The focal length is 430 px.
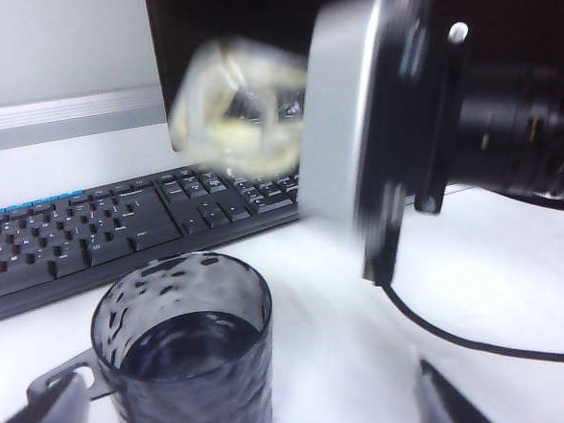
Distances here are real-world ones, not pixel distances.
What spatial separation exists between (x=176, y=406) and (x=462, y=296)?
0.239 m

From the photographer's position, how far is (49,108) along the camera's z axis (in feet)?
1.298

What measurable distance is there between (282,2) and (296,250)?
0.202 m

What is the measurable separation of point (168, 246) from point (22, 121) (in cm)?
18.0

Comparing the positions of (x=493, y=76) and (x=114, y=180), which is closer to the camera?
(x=493, y=76)

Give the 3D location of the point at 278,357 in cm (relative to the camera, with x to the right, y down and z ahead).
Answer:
(-0.2, 9.4, 28.4)

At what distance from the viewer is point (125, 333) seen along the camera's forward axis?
0.212 metres

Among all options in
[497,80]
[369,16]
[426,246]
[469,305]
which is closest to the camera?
[369,16]

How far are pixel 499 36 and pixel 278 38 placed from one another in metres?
0.251

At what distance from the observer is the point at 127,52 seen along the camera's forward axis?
0.411m

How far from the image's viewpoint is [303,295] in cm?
33.2

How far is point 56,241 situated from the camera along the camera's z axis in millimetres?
356

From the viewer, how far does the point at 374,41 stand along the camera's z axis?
0.375ft

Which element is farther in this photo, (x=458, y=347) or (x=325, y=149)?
(x=458, y=347)

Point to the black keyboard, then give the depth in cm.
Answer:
(99,223), 37.5 cm

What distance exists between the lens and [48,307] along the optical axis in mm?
327

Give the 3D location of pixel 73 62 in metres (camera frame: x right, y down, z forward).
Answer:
(-0.188, -0.134, 0.397)

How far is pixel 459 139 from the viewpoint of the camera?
0.174m
